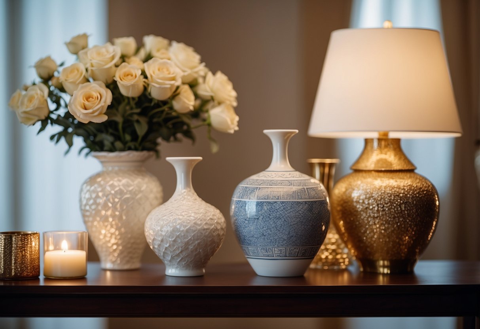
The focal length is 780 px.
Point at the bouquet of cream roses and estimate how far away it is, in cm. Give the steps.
Location: (128, 95)
Opposite edges: (12, 95), (235, 95)
Size in the image = 235 − 12 = 223 px
Real size ≈ 43.9 cm
Depth = focal length × real size ÷ size in the image = 780 × 43.9 ÷ 223 = 153.6 cm
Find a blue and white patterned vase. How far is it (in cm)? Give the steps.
Location: (280, 214)
Opposite edges: (280, 129), (280, 276)
Size in the image = 276 − 129 = 147 px
Real size ≈ 26.3 cm
Depth = focal length × real size ÷ size in the image = 780 × 26.3 ÷ 147 = 139.6 cm
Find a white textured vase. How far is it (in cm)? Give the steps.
Location: (185, 225)
Opposite edges: (184, 157), (185, 275)
Size in the image = √((185 − 184)² + (275 − 157)²) = 118 px
Real size ≈ 21.5 cm
Depth = focal length × real size ÷ size in the image = 780 × 21.5 ÷ 118 = 142.1 cm
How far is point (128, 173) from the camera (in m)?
1.536
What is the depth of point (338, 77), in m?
1.472
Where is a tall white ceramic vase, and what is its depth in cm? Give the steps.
Location: (119, 207)
Opposite edges: (114, 268), (125, 151)
Size in the image = √((125 − 114)² + (268 − 151)²) = 118 px
Real size ≈ 22.9 cm
Depth = focal length × real size ÷ size in the image = 780 × 22.9 ÷ 118 = 151.4 cm
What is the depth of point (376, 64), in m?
1.441
